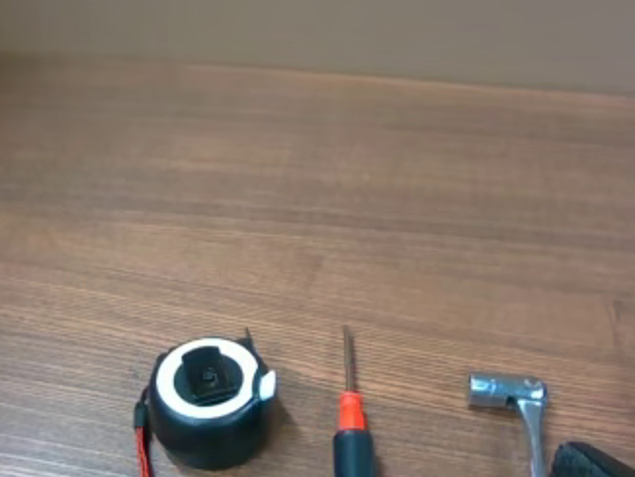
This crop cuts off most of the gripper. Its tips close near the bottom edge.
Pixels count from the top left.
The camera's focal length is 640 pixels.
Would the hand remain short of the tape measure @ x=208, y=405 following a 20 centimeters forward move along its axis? No
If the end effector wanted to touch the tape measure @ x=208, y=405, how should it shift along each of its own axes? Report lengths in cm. 1.8 left, 10.3 down, 13.7 forward
